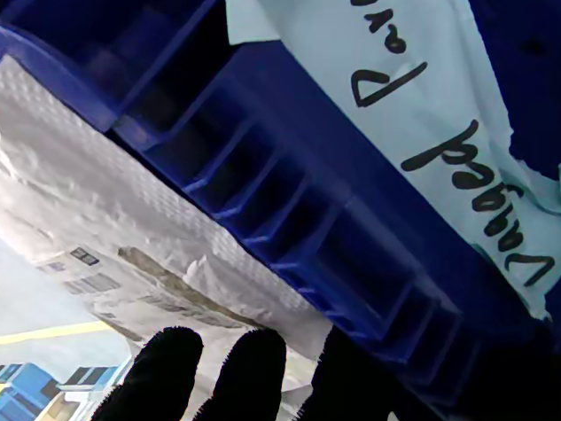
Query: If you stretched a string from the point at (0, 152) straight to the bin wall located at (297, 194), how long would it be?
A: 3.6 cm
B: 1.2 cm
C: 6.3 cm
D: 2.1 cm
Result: C: 6.3 cm
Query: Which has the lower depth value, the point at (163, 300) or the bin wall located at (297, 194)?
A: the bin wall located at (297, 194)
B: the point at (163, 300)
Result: A: the bin wall located at (297, 194)
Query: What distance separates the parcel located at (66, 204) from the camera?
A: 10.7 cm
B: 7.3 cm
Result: A: 10.7 cm
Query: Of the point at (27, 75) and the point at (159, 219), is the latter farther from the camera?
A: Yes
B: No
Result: A: Yes
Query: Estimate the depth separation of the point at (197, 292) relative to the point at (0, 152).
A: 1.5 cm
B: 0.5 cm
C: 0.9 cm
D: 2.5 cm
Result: D: 2.5 cm
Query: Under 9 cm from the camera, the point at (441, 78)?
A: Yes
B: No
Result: B: No
